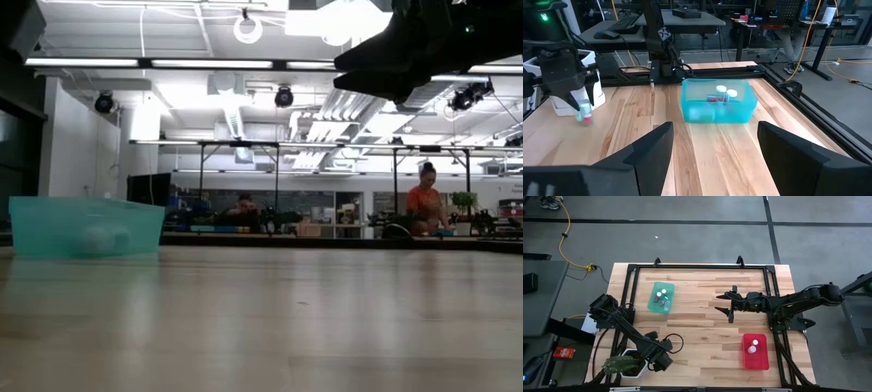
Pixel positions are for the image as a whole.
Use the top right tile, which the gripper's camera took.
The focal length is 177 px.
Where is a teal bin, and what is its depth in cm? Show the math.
Location: (718, 103)
Edge pixels: (681, 100), (756, 101)
Span in pixels = sqrt((756 - 681)**2 + (101 - 100)**2) = 75 px
True span ~ 17.6 cm
Distance from the camera = focal length * true span / span in pixels = 177 * 17.6 / 75 = 41.5 cm
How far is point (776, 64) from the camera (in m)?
3.210
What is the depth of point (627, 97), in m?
0.525
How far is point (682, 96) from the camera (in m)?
0.415
